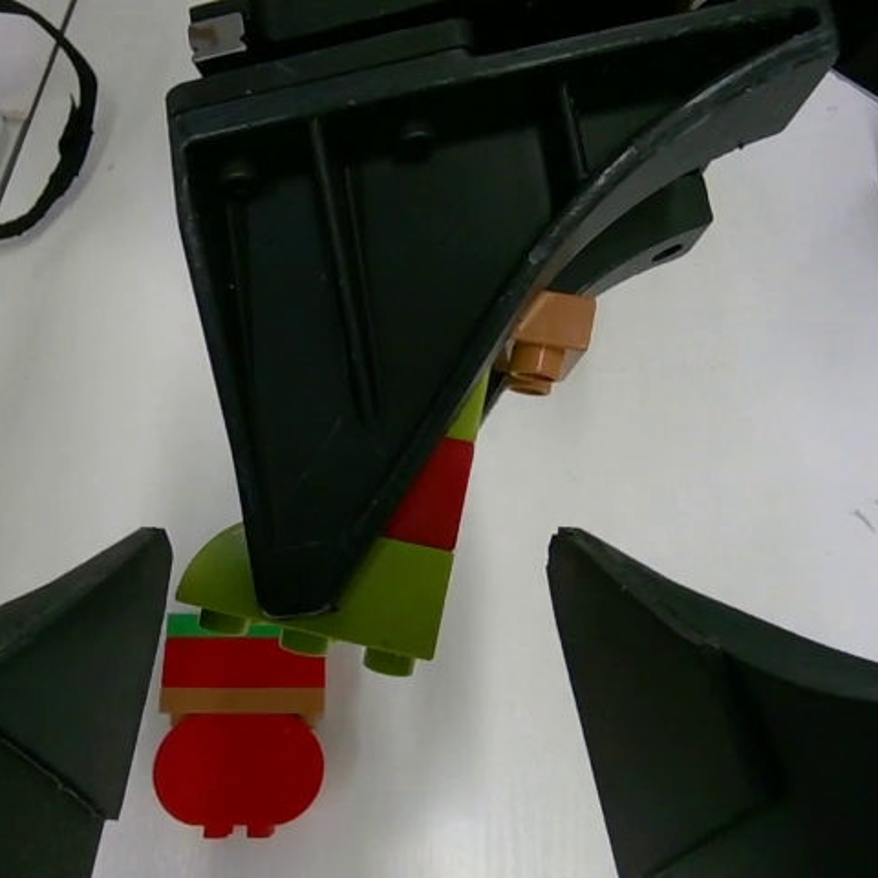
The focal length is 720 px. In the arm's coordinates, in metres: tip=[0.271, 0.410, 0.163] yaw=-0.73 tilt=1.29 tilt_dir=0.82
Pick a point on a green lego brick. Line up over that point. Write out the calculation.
Green lego brick: pixel (396, 602)
Going straight down, the gripper lands at: (356, 552)
Offset right in the image: about 0.006 m
Offset up in the image: about -0.016 m
Image right, in the arm's axes = (cos(yaw), sin(yaw)) = (cos(-0.73), sin(-0.73)) = (0.745, -0.667)
Image up, in the arm's axes = (-sin(yaw), cos(yaw)) = (0.667, 0.745)
Move = offset right * image right + offset up * image up = 0.006 * (0.745, -0.667) + (-0.016) * (0.667, 0.745) = (-0.006, -0.016) m
Target = tip + move = (0.271, 0.410) + (-0.006, -0.016) = (0.265, 0.394) m
Length of the move = sqrt((-0.006)^2 + (-0.016)^2) = 0.017 m
Lined up before the move (within 0.02 m)? 0.017 < 0.02, so yes
